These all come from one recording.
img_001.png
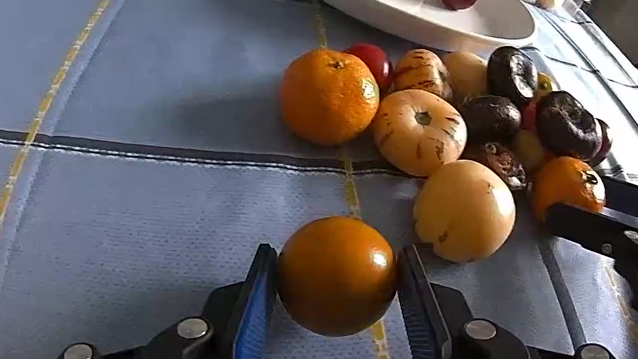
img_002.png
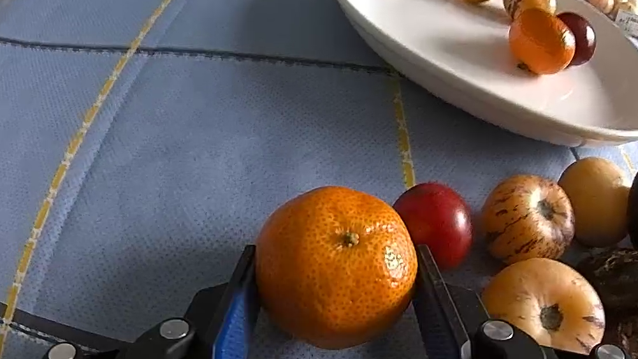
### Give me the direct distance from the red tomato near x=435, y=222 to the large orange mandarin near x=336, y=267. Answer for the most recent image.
About 4.6 cm, straight-line.

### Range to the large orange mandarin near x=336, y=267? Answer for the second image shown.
It's 9.3 cm away.

